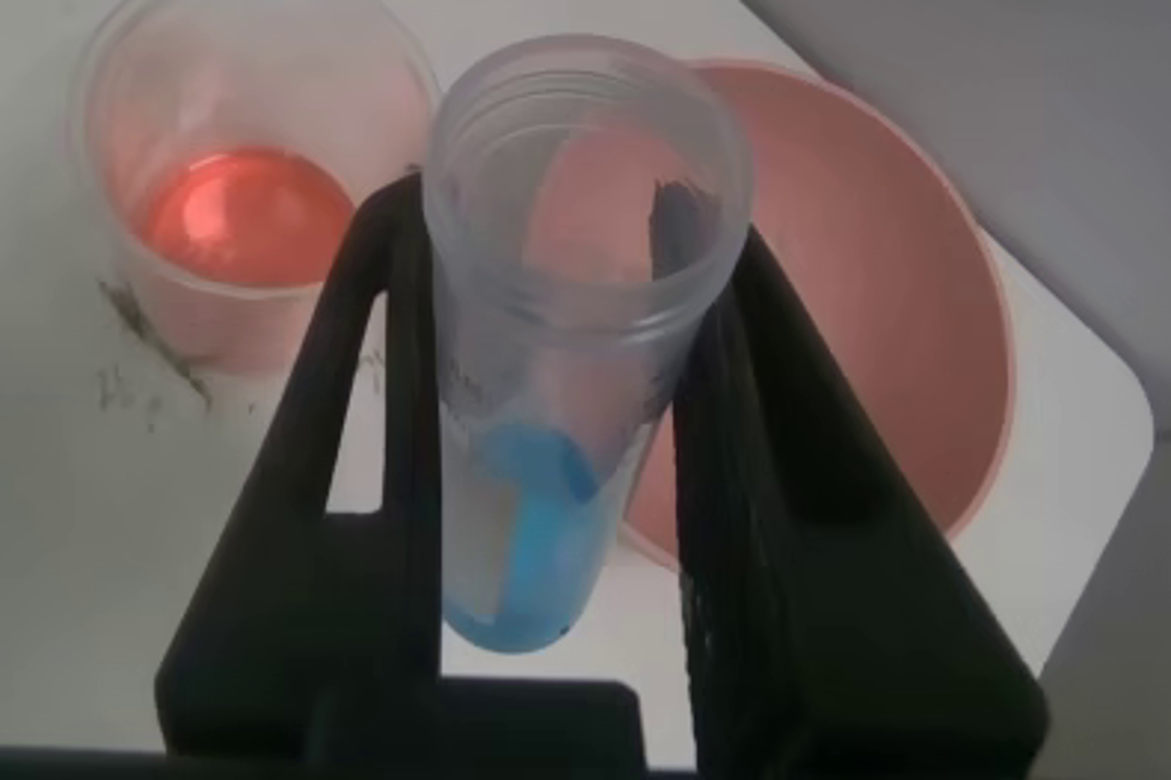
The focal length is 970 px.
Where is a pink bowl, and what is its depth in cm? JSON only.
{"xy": [861, 215], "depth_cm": 30.6}
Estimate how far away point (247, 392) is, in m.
0.290
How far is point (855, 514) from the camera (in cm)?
8.0
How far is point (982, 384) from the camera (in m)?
0.277
